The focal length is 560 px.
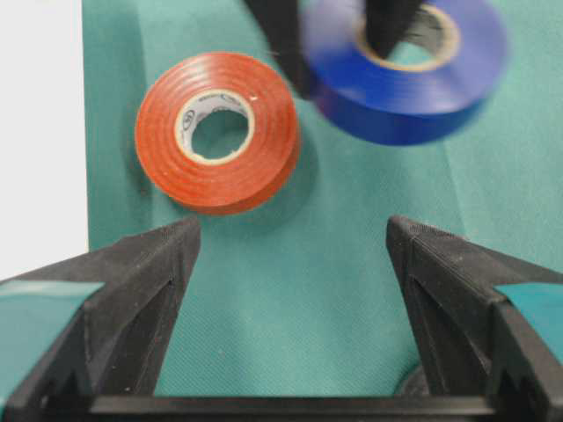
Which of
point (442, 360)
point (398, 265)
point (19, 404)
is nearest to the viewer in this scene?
point (19, 404)

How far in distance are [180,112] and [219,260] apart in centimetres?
7.0

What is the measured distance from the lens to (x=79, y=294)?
101 mm

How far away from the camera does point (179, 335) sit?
0.812ft

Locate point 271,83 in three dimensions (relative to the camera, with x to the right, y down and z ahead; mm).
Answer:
(-1, -56, 252)

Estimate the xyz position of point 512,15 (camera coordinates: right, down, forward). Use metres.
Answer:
(0.116, -0.093, 0.269)

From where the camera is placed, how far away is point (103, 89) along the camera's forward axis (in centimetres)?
28.4

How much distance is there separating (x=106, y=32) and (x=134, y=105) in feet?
0.150

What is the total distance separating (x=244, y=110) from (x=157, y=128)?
4.1 cm

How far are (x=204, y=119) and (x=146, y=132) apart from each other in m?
0.032

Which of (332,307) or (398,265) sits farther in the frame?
(332,307)

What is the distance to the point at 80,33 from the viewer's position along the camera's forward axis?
0.239 m

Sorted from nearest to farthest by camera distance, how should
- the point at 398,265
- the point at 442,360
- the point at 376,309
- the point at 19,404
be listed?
the point at 19,404, the point at 442,360, the point at 398,265, the point at 376,309

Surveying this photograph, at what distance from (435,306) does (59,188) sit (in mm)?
201

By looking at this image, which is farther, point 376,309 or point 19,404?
point 376,309

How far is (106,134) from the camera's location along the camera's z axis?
27.7 centimetres

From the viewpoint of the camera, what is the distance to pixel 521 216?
24.4cm

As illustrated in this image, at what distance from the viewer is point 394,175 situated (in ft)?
0.837

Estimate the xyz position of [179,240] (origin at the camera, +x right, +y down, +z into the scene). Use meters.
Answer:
(-0.026, 0.009, 0.156)

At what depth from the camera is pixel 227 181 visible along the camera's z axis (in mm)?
243

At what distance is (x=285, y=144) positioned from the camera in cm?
24.4

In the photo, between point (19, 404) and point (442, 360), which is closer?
point (19, 404)

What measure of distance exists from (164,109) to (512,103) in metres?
0.160
